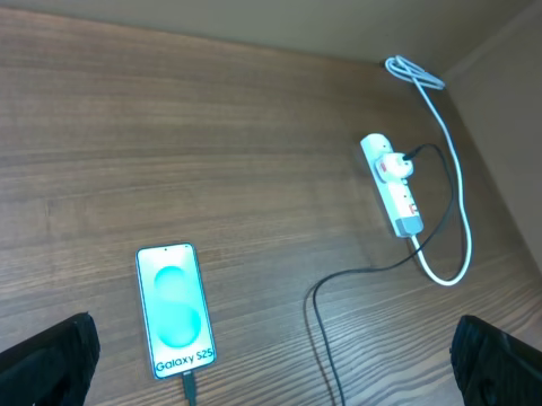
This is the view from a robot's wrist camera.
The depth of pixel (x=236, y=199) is 53 cm.
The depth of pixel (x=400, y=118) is 81 cm.
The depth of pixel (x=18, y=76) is 46 cm.
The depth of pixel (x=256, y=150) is 58 cm.
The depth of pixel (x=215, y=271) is 47 cm.
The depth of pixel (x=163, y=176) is 49 cm.
